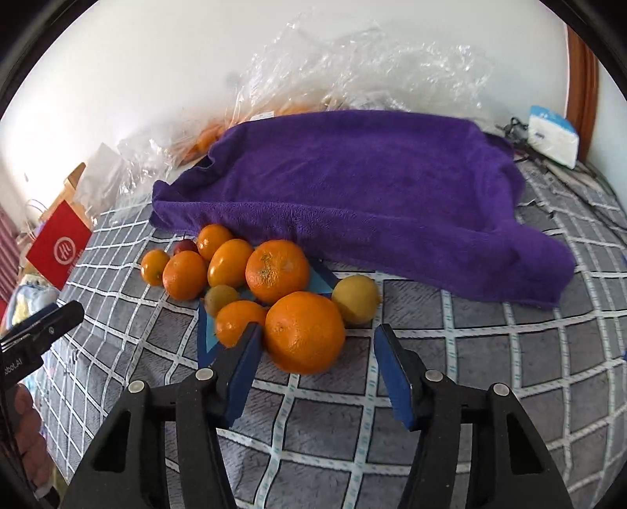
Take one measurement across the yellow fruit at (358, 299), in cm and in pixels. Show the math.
Actual size: about 2.7 cm
Edges: (345, 277), (370, 320)
Size in pixels = sqrt((370 - 345)^2 + (320 - 277)^2) = 50 px
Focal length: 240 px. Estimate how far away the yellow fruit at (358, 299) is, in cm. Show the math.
Depth = focal length * actual size / size in pixels = 240 * 2.7 / 50 = 13.0 cm
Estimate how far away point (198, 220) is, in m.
0.19
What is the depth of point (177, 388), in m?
0.06
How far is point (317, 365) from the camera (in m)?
0.10
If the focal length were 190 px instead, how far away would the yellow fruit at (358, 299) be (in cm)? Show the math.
Depth = focal length * actual size / size in pixels = 190 * 2.7 / 50 = 10.3 cm
